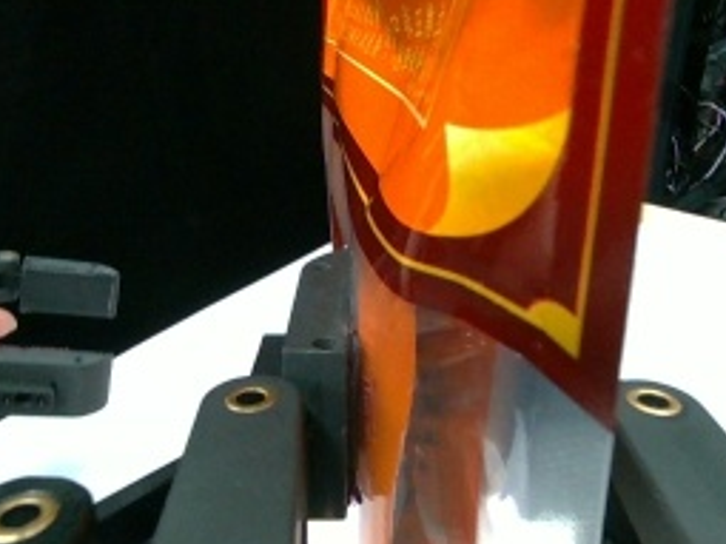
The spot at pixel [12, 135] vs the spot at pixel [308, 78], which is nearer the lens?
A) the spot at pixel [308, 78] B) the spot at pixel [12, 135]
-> B
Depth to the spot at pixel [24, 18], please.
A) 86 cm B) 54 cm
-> A
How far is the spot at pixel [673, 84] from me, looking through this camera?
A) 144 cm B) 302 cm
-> A
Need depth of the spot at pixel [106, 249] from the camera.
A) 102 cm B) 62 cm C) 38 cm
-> A
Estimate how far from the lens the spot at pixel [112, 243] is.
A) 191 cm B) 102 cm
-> B
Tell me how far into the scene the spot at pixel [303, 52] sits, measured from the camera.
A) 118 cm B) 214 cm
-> A
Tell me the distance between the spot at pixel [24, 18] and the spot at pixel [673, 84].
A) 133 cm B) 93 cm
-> A
